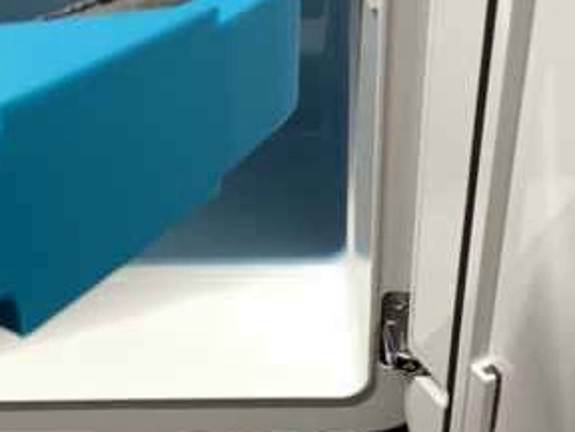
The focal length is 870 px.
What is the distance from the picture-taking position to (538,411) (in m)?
0.268

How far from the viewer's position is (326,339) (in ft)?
1.233

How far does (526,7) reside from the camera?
21.9cm

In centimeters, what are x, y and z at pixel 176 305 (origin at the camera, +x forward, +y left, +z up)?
(39.7, 5.0, -4.0)

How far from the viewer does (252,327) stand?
15.09 inches

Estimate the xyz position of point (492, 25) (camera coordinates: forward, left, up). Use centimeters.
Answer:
(22.9, -5.4, 5.1)

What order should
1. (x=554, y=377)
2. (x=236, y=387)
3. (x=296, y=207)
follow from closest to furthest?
1. (x=554, y=377)
2. (x=236, y=387)
3. (x=296, y=207)

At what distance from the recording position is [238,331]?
0.383 m

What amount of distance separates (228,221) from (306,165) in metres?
0.065

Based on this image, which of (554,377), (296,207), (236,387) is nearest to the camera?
(554,377)

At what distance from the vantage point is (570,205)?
9.00 inches

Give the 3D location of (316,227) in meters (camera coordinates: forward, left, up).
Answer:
(0.435, -0.014, -0.005)

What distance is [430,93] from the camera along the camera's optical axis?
26.7cm

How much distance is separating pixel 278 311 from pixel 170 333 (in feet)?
0.158

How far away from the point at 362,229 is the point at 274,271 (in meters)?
0.061

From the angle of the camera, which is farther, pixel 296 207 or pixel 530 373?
pixel 296 207

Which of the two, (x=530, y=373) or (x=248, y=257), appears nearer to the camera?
(x=530, y=373)

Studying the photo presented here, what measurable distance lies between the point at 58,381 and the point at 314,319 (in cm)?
11.1

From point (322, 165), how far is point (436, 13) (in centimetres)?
23.3

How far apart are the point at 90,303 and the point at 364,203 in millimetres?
136

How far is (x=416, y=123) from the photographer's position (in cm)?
28.1

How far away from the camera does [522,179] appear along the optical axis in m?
0.243

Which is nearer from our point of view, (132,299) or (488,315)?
(488,315)
